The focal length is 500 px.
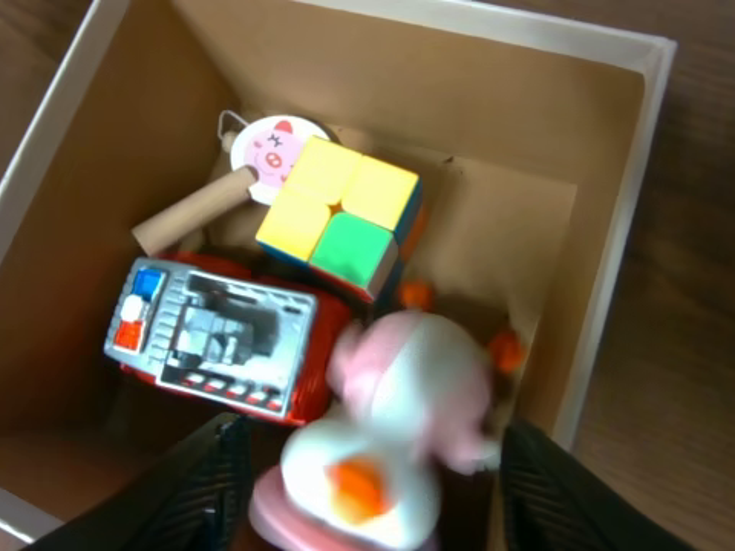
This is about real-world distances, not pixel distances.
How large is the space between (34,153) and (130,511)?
14.8 cm

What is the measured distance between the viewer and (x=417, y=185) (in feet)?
0.63

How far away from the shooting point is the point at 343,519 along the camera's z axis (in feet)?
0.48

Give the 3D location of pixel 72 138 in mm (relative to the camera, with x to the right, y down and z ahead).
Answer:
(-103, -48, 172)

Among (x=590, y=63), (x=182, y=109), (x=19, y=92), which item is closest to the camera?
(x=590, y=63)

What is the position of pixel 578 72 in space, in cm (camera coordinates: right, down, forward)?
(6.4, -6.2, 15.0)

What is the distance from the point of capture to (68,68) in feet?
0.55

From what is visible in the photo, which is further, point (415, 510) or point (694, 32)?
point (694, 32)

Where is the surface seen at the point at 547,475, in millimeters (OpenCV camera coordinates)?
(25, 28, 68)

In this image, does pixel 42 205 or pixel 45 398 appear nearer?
pixel 42 205

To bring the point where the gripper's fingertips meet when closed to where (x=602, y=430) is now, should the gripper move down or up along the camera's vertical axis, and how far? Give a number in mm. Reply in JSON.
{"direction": "down", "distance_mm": 31}

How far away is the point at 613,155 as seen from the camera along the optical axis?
159 millimetres

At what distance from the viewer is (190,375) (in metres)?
0.17

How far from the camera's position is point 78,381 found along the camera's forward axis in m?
0.21

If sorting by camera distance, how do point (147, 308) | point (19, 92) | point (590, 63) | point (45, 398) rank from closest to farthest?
1. point (590, 63)
2. point (147, 308)
3. point (45, 398)
4. point (19, 92)

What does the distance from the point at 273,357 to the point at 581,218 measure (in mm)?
126

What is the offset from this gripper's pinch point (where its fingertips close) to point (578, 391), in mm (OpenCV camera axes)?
(51, -6, 25)

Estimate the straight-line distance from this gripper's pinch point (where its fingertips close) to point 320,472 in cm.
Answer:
6.2

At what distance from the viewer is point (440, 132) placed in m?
0.22

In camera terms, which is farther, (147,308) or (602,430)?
(602,430)

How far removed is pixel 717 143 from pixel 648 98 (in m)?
0.13

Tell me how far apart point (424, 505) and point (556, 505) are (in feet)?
0.32

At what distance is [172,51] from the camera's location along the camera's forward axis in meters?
0.20

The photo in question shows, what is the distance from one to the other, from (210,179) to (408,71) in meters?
0.12

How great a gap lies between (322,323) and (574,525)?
0.404 feet

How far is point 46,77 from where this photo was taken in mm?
302

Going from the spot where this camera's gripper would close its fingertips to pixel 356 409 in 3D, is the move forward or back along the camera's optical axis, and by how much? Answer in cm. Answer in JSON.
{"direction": "forward", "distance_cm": 6.7}
